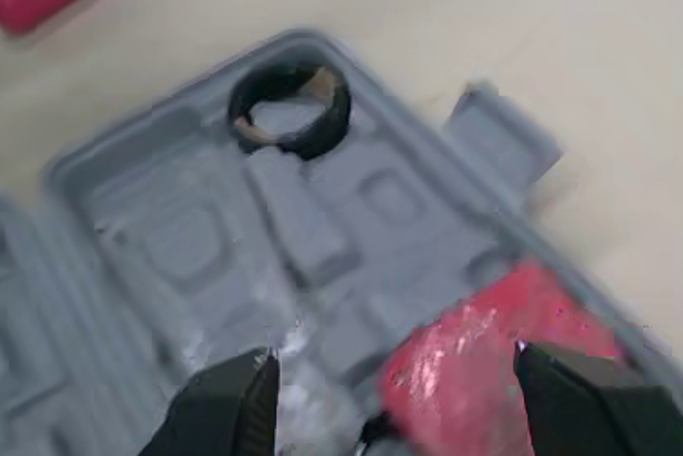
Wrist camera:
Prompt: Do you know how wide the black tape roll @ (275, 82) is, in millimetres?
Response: My estimate is 45 millimetres.

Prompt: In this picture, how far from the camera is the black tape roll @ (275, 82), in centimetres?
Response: About 26.5 centimetres.

